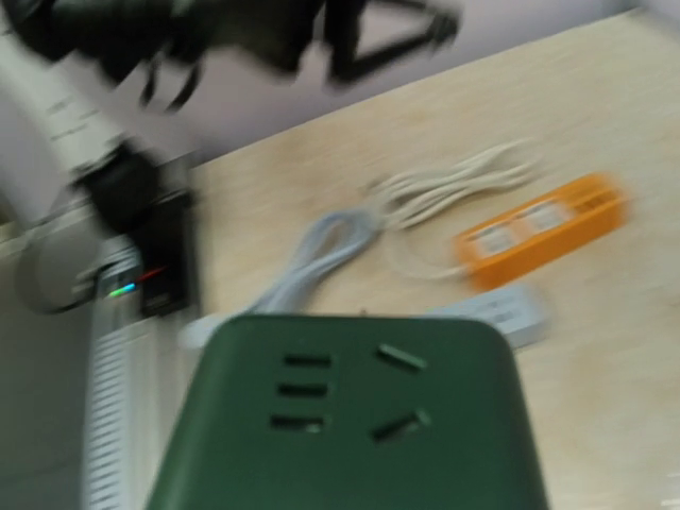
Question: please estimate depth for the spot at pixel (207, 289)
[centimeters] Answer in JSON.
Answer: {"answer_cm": 56.8}

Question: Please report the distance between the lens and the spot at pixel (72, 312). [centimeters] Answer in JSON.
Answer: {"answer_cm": 61.0}

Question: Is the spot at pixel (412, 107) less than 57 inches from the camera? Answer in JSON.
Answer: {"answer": true}

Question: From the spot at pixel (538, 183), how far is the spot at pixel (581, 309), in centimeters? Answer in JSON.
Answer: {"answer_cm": 16.6}

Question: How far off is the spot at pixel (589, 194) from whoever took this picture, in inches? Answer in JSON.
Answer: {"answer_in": 18.0}

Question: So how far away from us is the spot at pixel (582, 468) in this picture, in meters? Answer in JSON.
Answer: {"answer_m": 0.330}

